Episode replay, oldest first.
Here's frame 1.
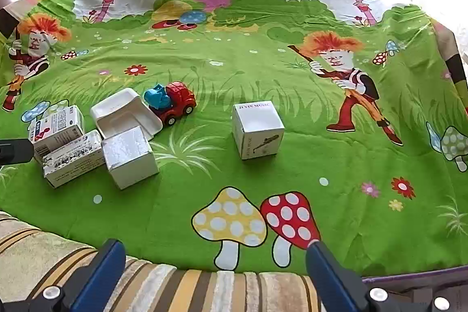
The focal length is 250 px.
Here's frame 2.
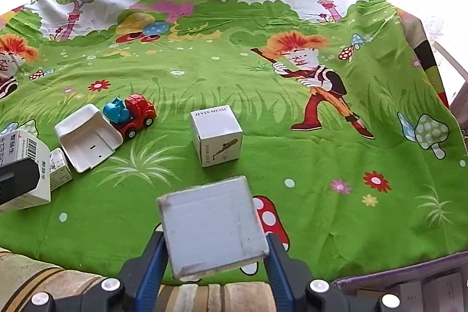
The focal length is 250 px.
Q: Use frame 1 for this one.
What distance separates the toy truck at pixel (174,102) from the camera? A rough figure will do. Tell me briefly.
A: I'd say 28 centimetres.
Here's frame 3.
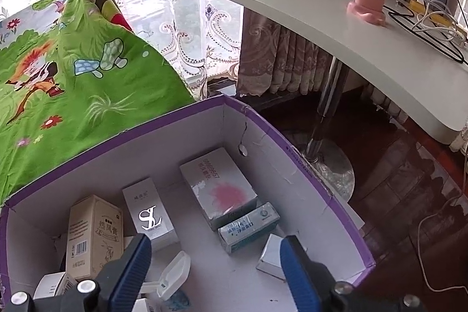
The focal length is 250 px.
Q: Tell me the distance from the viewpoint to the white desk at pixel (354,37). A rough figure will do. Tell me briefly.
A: 21 centimetres or so.
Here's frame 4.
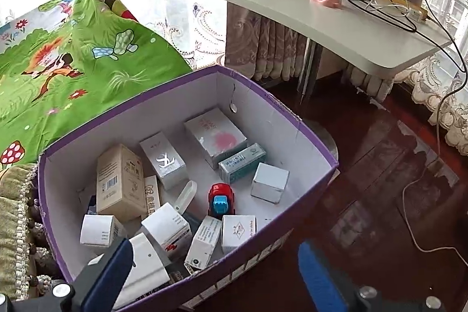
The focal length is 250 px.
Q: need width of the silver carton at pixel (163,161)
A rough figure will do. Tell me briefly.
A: Somewhere near 4 centimetres.
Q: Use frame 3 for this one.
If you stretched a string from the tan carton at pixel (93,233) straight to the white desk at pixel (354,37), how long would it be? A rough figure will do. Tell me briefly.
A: approx 35 centimetres
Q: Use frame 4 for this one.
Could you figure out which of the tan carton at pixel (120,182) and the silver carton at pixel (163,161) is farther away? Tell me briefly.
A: The silver carton, by depth.
